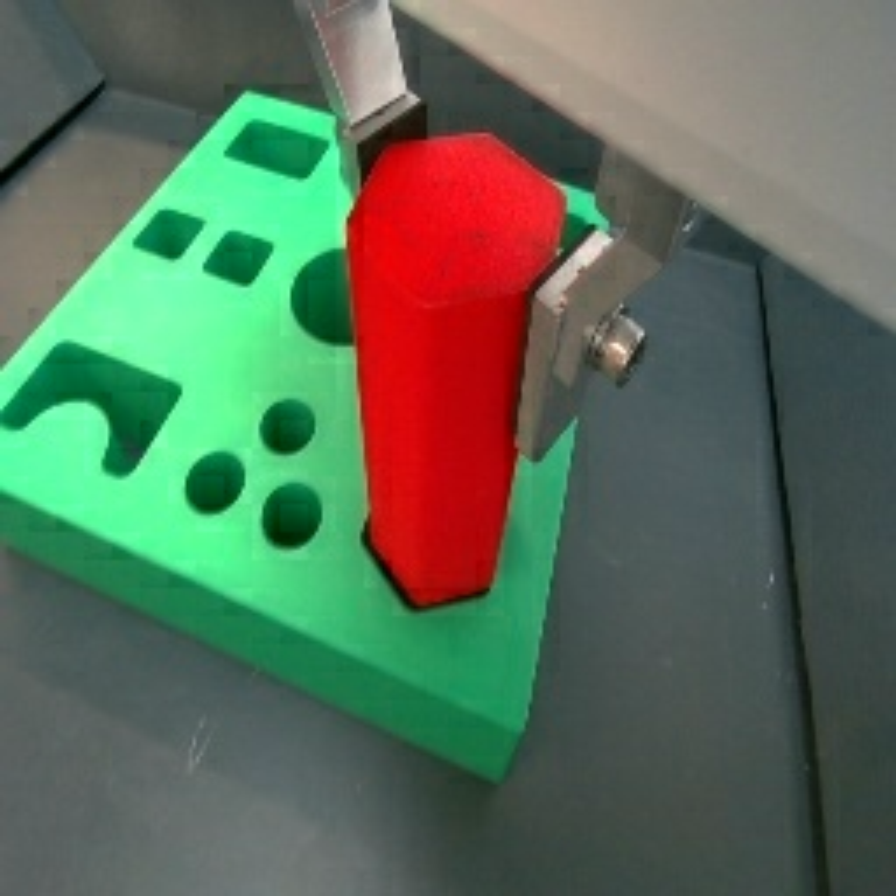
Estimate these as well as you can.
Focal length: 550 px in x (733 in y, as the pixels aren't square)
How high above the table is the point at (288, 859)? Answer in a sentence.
It's 0.0 cm up.

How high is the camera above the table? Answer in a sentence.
It's 22.1 cm up.

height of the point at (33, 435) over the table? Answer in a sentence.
It's 4.9 cm up.

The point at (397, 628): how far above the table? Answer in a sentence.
It's 4.9 cm up.

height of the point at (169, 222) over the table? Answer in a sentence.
Its height is 4.4 cm.

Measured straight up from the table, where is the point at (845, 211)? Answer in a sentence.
Its height is 19.1 cm.

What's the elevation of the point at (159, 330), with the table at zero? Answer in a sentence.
Its height is 4.9 cm.

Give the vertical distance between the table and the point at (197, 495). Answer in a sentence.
It's 3.9 cm up.

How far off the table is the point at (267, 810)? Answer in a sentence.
It's 0.0 cm up.

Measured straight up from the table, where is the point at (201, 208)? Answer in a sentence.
Its height is 4.9 cm.

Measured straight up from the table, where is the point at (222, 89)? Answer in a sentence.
It's 1.5 cm up.

